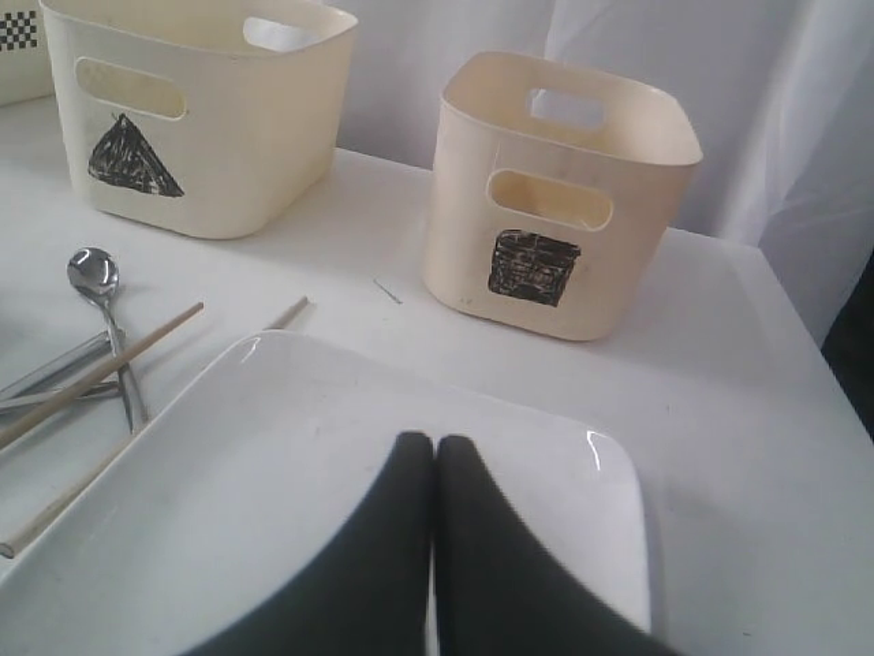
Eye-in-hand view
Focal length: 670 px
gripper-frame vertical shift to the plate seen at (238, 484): 12.4 centimeters down.
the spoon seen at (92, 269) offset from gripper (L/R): 22.0 centimeters to the left.
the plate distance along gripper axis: 17.2 centimeters.
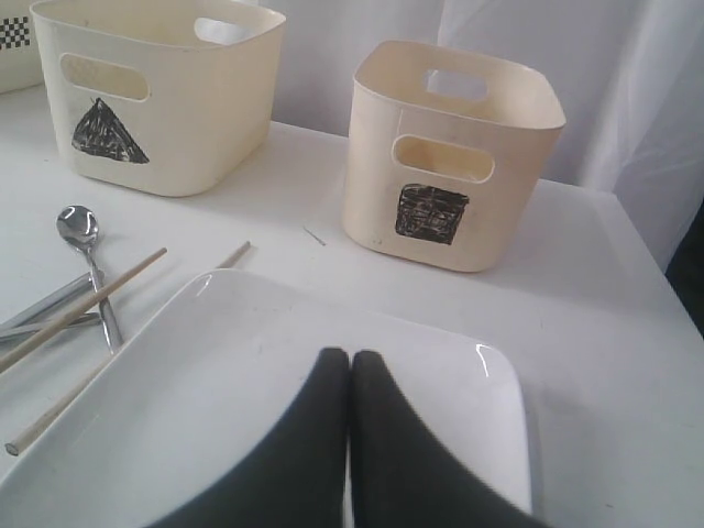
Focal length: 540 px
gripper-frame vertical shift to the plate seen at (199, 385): 12.5 centimeters down.
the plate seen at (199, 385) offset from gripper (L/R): 8.9 centimeters to the left.
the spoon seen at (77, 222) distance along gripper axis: 32.4 centimeters.
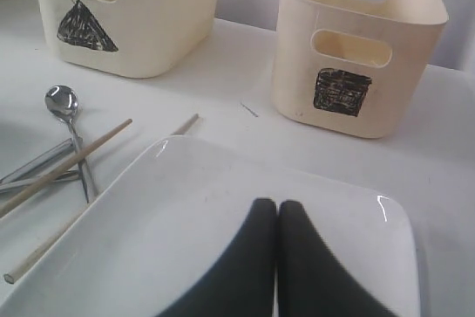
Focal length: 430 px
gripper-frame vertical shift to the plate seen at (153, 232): 12.5 centimeters down.
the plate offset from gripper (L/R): 9.1 centimeters to the left.
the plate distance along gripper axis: 17.3 centimeters.
